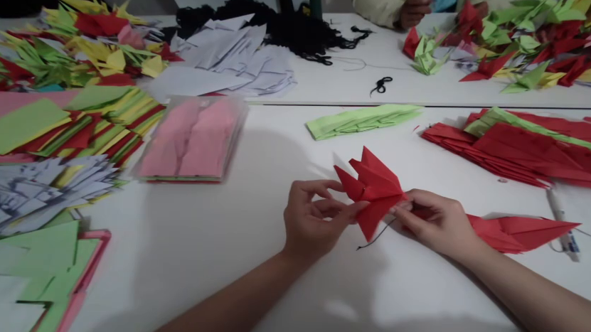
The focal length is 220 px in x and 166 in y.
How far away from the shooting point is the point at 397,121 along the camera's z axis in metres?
0.429

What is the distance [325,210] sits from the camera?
260mm

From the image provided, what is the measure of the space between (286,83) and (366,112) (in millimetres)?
212

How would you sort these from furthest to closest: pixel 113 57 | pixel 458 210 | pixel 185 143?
1. pixel 113 57
2. pixel 185 143
3. pixel 458 210

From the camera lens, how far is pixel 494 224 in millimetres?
256

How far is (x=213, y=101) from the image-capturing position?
48.0cm

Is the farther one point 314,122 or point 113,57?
point 113,57

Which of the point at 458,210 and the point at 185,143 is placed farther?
the point at 185,143

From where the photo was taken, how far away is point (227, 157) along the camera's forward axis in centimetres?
40.3

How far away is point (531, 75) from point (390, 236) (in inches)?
20.15

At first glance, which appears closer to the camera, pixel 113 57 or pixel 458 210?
pixel 458 210

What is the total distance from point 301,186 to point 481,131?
332mm

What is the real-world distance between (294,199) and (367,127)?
0.277m

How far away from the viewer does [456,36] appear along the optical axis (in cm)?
58.1

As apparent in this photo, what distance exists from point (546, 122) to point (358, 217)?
0.397 meters

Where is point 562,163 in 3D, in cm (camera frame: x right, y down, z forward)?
(38.7, -0.8, 27.4)

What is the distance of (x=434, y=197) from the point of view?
0.227 m

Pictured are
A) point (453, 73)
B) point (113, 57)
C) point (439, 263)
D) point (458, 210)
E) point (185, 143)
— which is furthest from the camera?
point (113, 57)

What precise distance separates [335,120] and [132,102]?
39.9 centimetres

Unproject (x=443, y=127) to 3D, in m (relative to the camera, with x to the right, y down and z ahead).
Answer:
(0.274, -0.094, 0.397)

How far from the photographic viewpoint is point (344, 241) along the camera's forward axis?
29.4cm

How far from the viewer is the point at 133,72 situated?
614 mm

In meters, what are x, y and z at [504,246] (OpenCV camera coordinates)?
(0.270, 0.136, 0.236)
